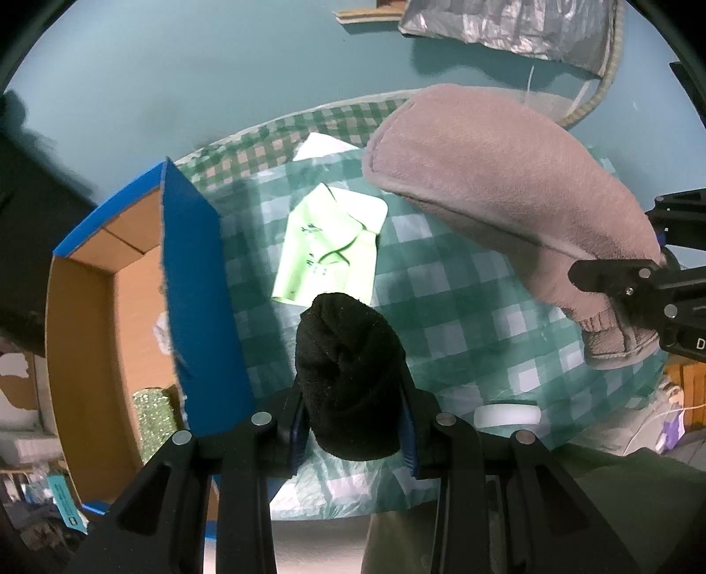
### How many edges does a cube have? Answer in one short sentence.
A cube has 12 edges.

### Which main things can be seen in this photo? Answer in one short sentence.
There are black grippers, a pinkish cloth item, a dark bundle of fabric, a pale green cloth or bag, an open box and a covered table.

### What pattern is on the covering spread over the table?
Green and white checks

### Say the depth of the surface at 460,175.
11.0 centimetres

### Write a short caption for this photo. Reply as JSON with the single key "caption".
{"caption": "Black grippers hold fabric items above a cluttered table beside an open box."}

